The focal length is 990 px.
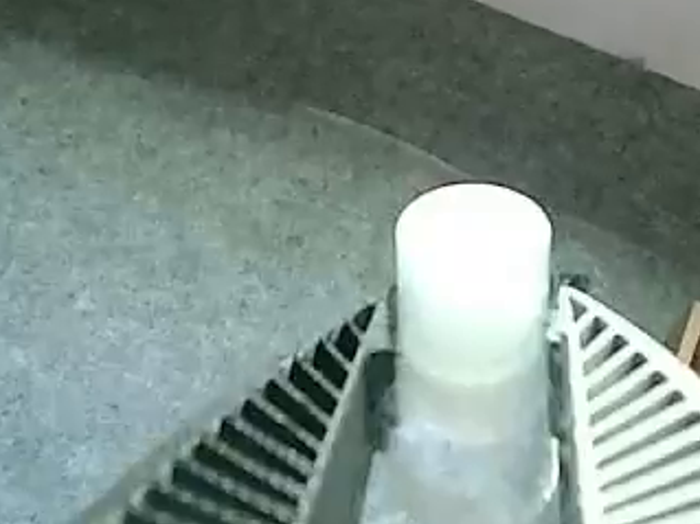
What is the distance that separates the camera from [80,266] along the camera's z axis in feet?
1.314

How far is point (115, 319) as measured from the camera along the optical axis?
392 mm

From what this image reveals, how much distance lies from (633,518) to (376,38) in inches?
15.25

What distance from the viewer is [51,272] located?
0.398 metres

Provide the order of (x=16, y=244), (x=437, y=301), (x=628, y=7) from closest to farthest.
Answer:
(x=437, y=301) → (x=16, y=244) → (x=628, y=7)

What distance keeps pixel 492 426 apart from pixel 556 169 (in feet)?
1.043

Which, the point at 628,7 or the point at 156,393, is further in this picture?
the point at 628,7

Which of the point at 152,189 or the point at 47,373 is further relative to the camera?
the point at 152,189

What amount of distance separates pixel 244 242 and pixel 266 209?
0.68 inches

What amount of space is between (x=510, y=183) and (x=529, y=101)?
4.5 centimetres

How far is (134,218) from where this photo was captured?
16.15 inches

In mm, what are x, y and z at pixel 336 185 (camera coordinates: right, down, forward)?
(-6, -33, 422)

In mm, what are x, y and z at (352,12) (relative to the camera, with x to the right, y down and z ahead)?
(1, -118, 461)

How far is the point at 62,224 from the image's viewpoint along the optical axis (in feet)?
1.336

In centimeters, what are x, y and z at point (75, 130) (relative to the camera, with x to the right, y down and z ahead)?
(-11.5, -5.6, 42.6)

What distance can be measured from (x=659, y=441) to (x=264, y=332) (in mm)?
301

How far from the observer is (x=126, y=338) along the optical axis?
1.277 feet

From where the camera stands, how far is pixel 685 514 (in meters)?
0.090

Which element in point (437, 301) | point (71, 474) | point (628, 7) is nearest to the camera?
point (437, 301)

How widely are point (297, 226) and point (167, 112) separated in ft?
0.256

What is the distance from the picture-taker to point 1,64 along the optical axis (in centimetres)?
43.7

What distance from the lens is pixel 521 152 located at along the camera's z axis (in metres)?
0.435
